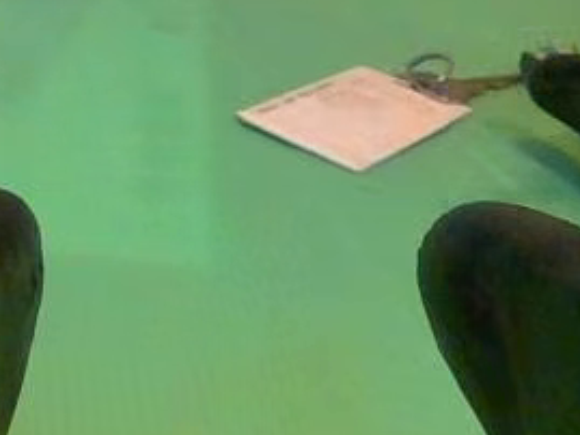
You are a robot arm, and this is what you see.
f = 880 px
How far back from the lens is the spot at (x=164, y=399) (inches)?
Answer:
7.1in
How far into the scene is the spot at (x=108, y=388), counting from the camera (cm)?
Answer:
18.2cm
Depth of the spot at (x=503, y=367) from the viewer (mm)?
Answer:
91mm
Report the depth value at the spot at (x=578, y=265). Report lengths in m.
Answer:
0.082m
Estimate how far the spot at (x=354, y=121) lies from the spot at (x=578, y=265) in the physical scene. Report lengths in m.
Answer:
0.226m
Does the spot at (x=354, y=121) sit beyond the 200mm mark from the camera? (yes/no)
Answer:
yes
